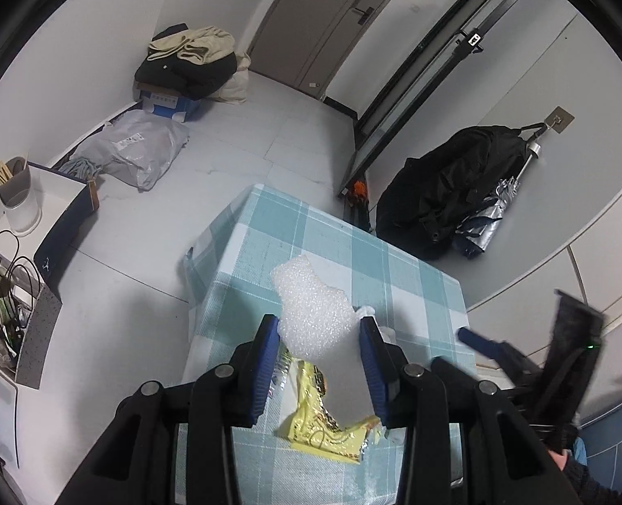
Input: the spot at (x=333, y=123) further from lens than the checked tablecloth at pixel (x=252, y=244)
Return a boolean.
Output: True
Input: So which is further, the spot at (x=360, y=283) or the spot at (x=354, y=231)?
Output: spot at (x=354, y=231)
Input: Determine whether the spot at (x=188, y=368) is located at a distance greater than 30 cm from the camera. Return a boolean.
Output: False
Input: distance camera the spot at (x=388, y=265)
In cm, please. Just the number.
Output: 37.7
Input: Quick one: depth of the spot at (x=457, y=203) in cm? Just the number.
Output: 49.3
